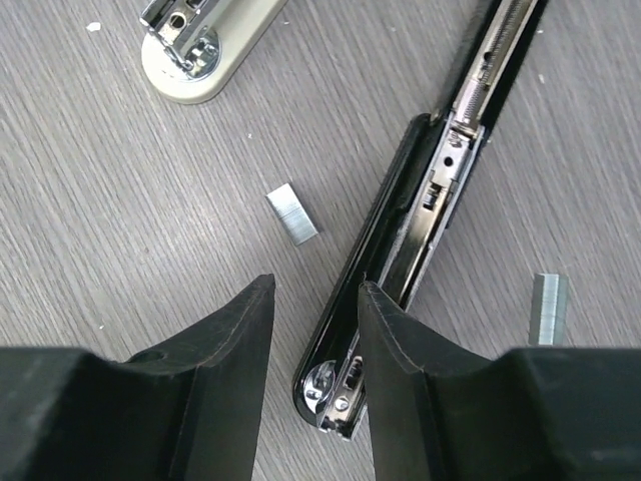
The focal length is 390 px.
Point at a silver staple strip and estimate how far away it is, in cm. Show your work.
Location: (283, 200)
Opposite edges: (276, 189), (307, 239)
Apparent span = sqrt((307 - 276)^2 + (239 - 189)^2) = 59 px
Physical span ≈ 2.7 cm
Depth = focal length * physical span / apparent span = 390 * 2.7 / 59 = 17.8 cm
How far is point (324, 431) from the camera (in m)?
0.17
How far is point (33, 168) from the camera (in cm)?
17.3
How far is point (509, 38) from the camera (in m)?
0.16
